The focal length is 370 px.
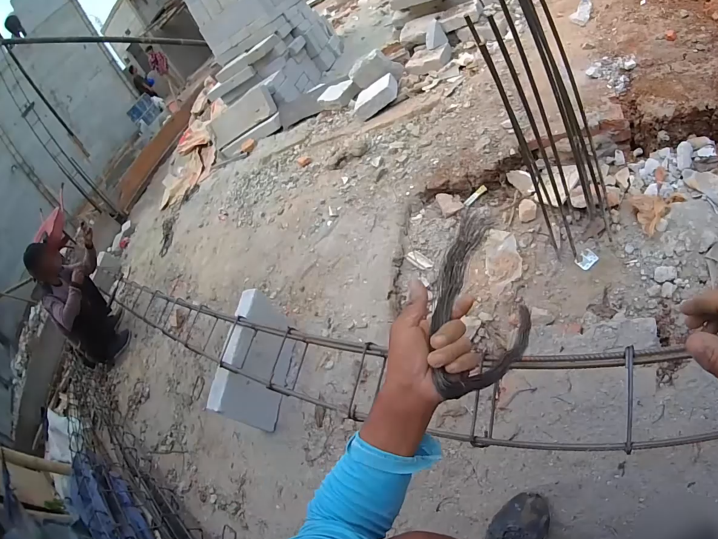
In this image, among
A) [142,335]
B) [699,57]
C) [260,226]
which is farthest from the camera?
[142,335]

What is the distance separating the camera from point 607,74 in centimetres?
87.6

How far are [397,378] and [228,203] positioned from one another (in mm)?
1780

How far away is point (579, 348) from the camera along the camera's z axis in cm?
63.7

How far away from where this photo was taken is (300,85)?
2.24m

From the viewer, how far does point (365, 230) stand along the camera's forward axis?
118.5cm

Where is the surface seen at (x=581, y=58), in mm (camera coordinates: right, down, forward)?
(791, -736, 1000)

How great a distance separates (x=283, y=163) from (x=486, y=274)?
1242mm

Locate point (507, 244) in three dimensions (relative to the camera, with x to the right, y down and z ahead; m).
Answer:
(0.397, -0.058, 0.948)

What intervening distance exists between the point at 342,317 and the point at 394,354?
2.309ft

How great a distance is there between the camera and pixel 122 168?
4838 mm

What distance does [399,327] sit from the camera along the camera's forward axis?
39.1 cm

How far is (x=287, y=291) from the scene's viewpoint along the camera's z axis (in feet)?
4.24

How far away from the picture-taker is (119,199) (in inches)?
119.12

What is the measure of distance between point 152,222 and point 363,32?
2323 millimetres

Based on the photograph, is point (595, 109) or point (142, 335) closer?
point (595, 109)

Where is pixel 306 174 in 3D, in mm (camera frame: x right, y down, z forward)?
(-241, -414, 1623)

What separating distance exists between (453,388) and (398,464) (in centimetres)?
11.0

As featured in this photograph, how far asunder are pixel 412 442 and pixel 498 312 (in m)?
0.58

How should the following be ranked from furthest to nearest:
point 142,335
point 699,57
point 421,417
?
point 142,335
point 699,57
point 421,417

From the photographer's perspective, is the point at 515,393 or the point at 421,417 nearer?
the point at 421,417

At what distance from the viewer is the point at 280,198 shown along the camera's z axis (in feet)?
5.37

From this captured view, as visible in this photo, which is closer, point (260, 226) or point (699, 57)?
point (699, 57)
